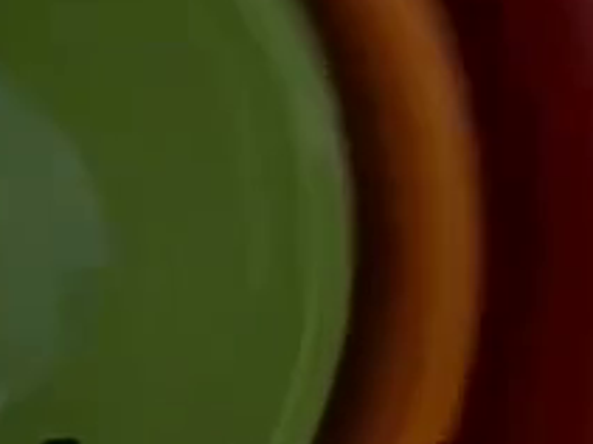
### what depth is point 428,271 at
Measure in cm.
Close to 16.9 cm.

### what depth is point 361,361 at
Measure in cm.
Close to 17.8 cm.

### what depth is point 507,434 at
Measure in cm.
Close to 17.6 cm.

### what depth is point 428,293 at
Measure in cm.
Close to 16.9 cm.

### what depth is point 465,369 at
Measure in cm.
Close to 16.9 cm.

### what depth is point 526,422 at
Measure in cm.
Close to 17.4 cm.

